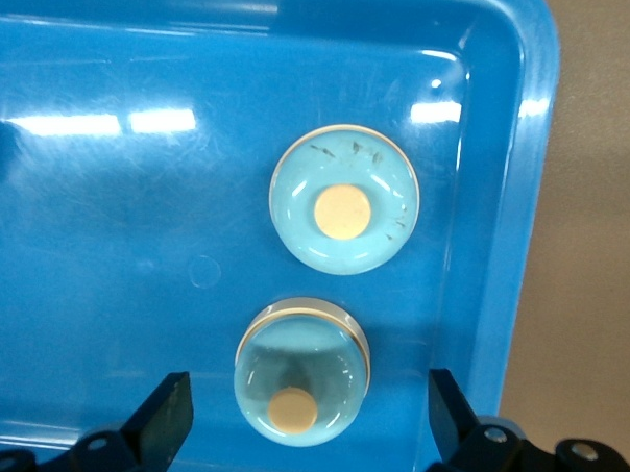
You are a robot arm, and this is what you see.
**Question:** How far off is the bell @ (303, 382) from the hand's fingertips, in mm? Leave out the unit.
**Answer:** 3

